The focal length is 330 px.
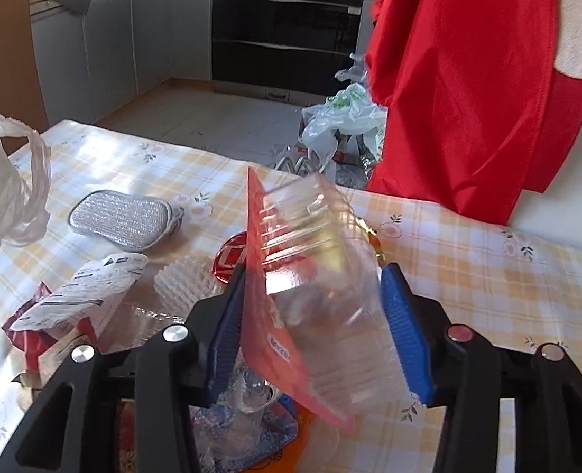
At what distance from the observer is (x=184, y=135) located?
151.0cm

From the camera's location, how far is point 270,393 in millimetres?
220

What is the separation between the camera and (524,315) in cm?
31.8

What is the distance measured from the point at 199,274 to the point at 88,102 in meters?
1.549

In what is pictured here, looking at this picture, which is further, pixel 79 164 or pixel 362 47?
pixel 362 47

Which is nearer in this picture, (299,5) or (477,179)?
(477,179)

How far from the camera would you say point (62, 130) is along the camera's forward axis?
58.2cm

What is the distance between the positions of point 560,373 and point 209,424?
215 mm

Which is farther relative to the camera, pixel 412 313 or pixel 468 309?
pixel 468 309

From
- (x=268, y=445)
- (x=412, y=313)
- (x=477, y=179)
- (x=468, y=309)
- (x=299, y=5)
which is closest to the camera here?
(x=412, y=313)

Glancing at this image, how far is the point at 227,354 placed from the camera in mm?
88

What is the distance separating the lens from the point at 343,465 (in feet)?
0.719

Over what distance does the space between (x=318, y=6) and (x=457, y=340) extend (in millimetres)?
1808

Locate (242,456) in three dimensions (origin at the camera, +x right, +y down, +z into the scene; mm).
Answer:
(-39, 165, 200)

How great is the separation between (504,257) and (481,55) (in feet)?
0.893

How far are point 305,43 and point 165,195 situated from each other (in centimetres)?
153.2

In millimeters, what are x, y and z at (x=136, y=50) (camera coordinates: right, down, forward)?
(-923, -1020, 1495)

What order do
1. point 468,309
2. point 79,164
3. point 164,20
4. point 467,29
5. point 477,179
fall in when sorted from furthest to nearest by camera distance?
point 164,20, point 79,164, point 477,179, point 468,309, point 467,29

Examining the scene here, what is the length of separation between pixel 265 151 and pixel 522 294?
1.278 metres

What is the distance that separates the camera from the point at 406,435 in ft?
0.776

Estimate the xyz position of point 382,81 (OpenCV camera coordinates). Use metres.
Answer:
(0.112, -0.190, 0.357)

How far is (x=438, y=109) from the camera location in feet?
1.134

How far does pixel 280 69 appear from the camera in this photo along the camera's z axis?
1.731 metres
